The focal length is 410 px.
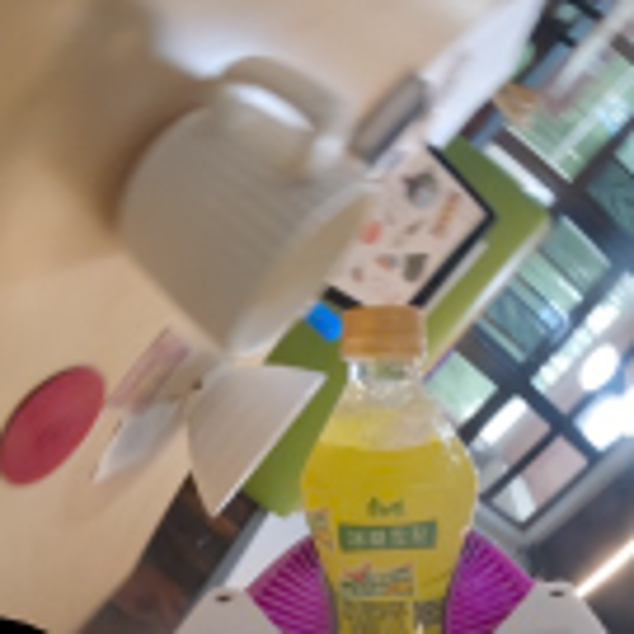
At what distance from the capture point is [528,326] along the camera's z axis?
2.73m

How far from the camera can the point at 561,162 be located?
2.42 m

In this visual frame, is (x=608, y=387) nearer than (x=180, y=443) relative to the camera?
No

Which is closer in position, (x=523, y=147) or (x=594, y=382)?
(x=594, y=382)

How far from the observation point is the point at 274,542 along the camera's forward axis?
4.951 feet

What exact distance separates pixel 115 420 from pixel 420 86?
1.119 feet

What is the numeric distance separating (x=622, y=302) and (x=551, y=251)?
2.276ft

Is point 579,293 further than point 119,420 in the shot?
Yes

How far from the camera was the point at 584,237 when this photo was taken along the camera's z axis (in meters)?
2.46

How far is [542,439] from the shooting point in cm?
275.2

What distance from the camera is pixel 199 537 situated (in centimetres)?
106.8

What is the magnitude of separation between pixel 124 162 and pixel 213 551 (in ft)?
3.97

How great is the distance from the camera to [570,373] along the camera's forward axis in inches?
104.89

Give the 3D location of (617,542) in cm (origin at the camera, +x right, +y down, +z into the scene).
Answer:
(208.2, 157.1, 198.6)

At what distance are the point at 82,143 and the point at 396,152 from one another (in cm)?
37.5

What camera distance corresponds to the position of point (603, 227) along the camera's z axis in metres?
2.39

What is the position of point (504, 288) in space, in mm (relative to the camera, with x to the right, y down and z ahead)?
(1339, -231, 2746)
